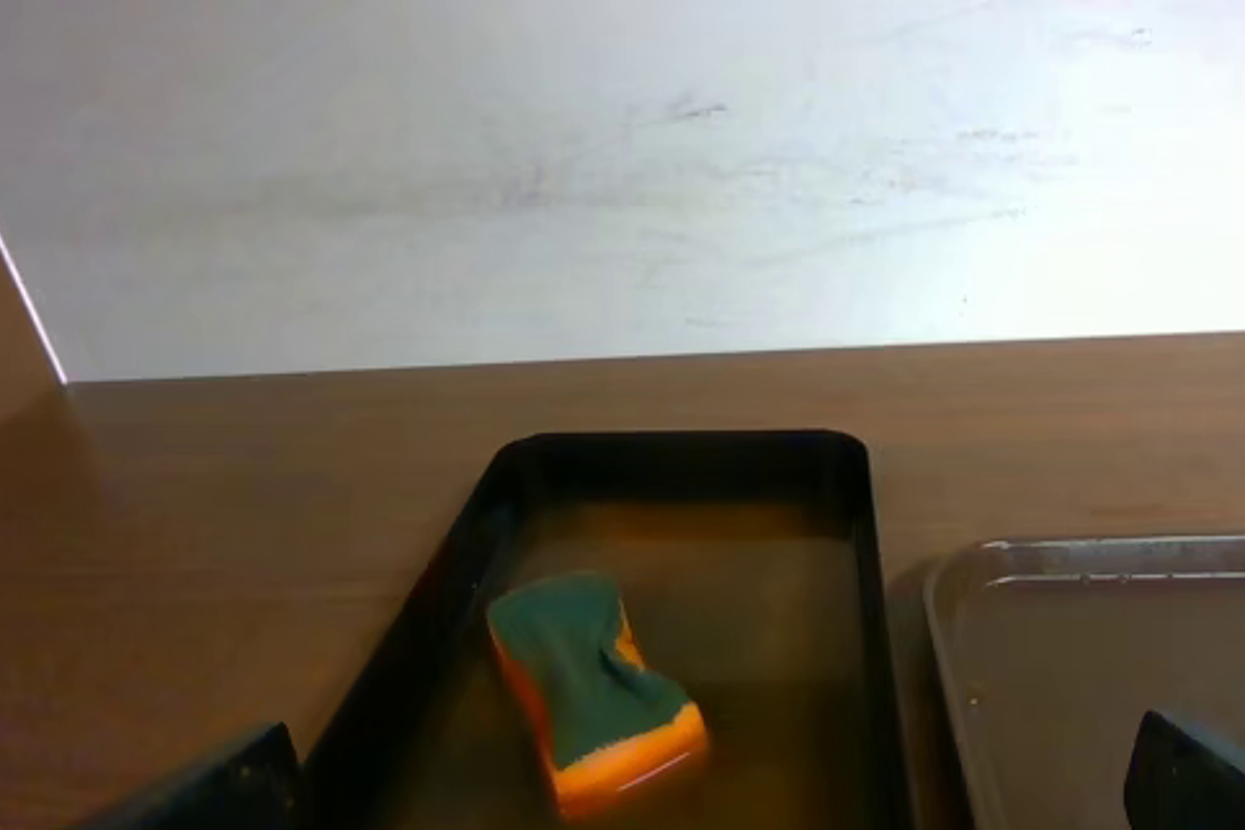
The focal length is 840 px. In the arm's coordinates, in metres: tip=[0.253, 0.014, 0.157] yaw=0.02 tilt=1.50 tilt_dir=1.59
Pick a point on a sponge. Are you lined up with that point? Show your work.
Sponge: pixel (619, 730)
Where the gripper would land if lowered vertically: below the picture
Gap right in the picture ≈ -0.042 m
Gap up in the picture ≈ 0.135 m
Picture right, in the arm's axes = (cos(yaw), sin(yaw)) = (cos(0.02), sin(0.02)) = (1.000, 0.020)
Picture up, in the arm's axes = (-sin(yaw), cos(yaw)) = (-0.020, 1.000)
Move = gap right * picture right + gap up * picture up = -0.042 * (1.000, 0.020) + 0.135 * (-0.020, 1.000) = (-0.045, 0.134) m
New position = tip + move = (0.253, 0.014) + (-0.045, 0.134) = (0.208, 0.148) m
Length of the move = sqrt((-0.045)^2 + 0.134^2) = 0.141 m
Lined up (within 0.02 m)? 0.141 >= 0.02, so no
